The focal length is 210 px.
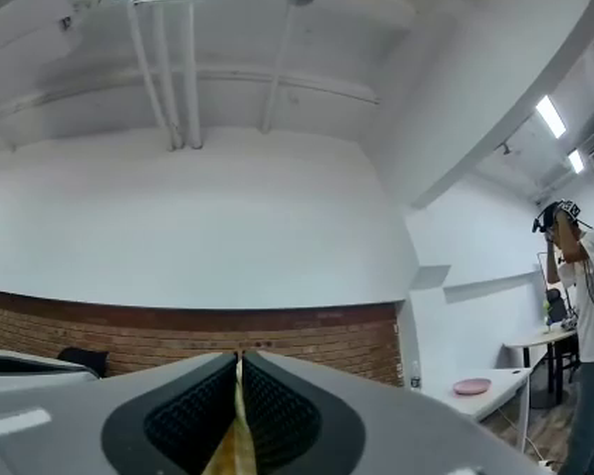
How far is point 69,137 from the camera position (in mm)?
1285

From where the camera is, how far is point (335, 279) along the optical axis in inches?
59.42

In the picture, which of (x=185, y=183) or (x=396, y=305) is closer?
(x=185, y=183)

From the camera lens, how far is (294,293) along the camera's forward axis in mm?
1374

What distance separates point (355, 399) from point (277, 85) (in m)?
2.048

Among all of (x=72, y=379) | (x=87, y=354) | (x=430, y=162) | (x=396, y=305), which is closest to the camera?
(x=72, y=379)

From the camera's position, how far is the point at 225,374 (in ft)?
0.294

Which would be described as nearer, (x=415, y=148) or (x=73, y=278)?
(x=73, y=278)

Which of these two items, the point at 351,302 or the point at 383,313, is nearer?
the point at 351,302

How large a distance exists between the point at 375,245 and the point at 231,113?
1.712 metres

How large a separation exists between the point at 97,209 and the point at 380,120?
262.3 cm

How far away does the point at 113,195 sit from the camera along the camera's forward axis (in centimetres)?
122.8

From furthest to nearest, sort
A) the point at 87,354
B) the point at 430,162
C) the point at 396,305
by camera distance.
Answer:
the point at 396,305
the point at 430,162
the point at 87,354

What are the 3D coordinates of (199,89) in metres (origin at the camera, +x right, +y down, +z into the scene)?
(-0.756, -1.273, 1.458)

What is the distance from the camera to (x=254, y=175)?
5.502 feet

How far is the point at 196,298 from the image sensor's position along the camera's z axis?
45.67 inches

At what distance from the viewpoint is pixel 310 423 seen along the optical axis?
62mm

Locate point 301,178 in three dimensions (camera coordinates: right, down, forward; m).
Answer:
(0.051, -0.505, 1.811)

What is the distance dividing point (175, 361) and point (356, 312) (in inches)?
53.04

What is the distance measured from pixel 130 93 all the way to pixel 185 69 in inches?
28.83

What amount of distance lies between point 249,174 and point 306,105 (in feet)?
2.854

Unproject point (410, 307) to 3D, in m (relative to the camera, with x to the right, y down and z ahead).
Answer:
(0.892, 0.524, 1.569)

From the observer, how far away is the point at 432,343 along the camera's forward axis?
4.823 ft
